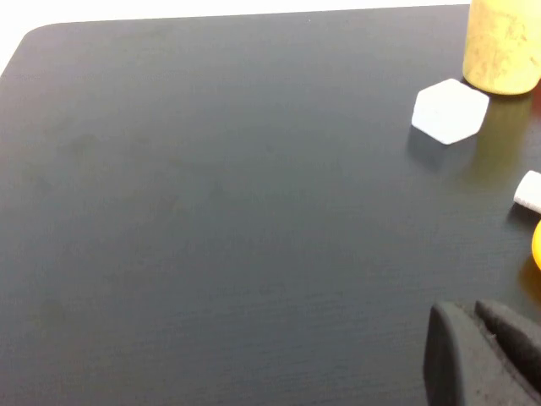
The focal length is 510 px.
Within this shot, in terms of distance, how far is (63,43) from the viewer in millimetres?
496

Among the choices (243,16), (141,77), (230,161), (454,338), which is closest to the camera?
(454,338)

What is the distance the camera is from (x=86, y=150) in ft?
1.164

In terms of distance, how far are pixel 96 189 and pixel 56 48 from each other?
23.6cm

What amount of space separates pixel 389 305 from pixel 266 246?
7.3 centimetres

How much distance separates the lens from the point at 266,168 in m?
0.340

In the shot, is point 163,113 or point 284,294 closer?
point 284,294

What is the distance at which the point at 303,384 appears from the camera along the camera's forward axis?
0.218 m

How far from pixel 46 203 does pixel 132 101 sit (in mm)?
131

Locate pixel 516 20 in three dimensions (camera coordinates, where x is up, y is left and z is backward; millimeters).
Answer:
(134, -175, -370)

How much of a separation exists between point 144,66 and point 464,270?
1.069 feet

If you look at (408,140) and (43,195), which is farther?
(408,140)

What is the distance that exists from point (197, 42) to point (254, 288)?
322 millimetres

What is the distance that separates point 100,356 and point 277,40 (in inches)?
14.60

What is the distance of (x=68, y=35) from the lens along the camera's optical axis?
0.513m

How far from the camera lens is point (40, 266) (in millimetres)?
270

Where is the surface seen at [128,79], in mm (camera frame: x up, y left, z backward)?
(109, 121, -438)

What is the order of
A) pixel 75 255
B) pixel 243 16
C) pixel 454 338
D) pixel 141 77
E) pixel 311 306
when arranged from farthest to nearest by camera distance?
pixel 243 16
pixel 141 77
pixel 75 255
pixel 311 306
pixel 454 338

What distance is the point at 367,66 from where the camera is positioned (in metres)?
0.462

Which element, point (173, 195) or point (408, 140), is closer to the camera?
point (173, 195)

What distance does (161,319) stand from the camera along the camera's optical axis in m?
0.243

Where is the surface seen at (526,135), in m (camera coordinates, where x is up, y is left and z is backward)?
(0.052, -0.183, -0.373)

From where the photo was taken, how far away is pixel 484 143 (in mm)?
365
